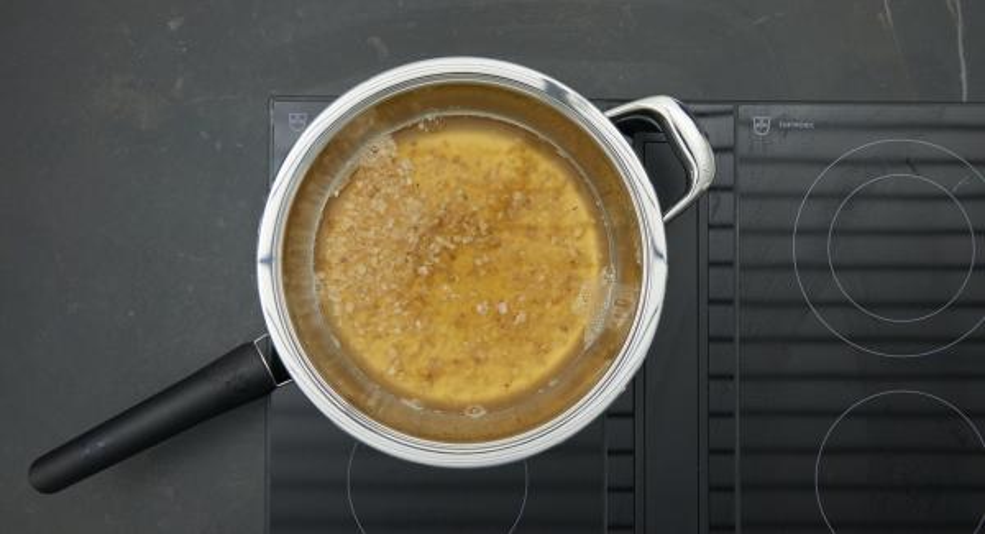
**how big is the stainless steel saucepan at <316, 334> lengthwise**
Approx. 19.2 inches.

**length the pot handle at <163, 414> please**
Approx. 7.4 inches.

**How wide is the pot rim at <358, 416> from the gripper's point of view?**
Approx. 10.0 inches.

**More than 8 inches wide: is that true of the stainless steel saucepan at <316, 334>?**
Yes.

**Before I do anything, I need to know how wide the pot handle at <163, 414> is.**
Approx. 1.1 inches.

